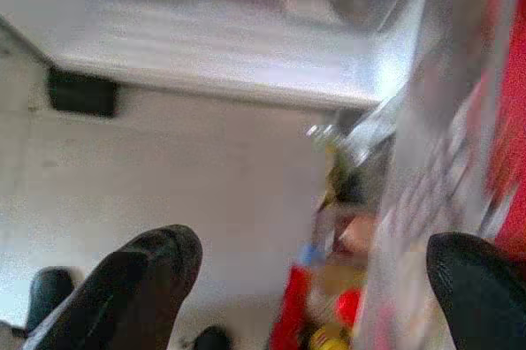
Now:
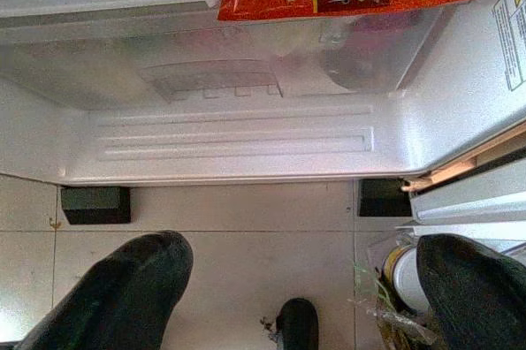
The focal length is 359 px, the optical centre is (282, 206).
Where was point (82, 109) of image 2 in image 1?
out of view
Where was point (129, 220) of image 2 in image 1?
[111, 115]
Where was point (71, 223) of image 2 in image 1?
[49, 108]
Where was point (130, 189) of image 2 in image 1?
[117, 86]
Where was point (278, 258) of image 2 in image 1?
[251, 171]
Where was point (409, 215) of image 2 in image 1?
hidden
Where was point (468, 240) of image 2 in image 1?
on the gripper
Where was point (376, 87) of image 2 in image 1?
[363, 23]
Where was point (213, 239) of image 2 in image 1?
[193, 146]
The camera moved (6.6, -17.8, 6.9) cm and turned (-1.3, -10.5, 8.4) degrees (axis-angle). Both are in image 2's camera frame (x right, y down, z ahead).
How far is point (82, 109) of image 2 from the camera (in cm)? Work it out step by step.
Match in image 1: out of view, so can't triangulate
Depth by eye ≈ 57.4 cm
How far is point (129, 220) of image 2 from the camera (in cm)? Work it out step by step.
Match in image 1: (111, 115)
Lens distortion: small
Corrected for the turn = (111, 115) rotated by (1.3, 10.5, -8.4) degrees = (174, 133)
Parallax in y = 133 - 220 = -87 px
Pixels from centre = 133 - 206 = -73 px
Depth = (focal length × move down - pixels from centre × move ahead) / parallax = (359 × (-17.8) - (-73) × 6.9) / (-87) = (-6390.2 - (-503.7)) / (-87) = -5886.5 / (-87) = 67.7 cm
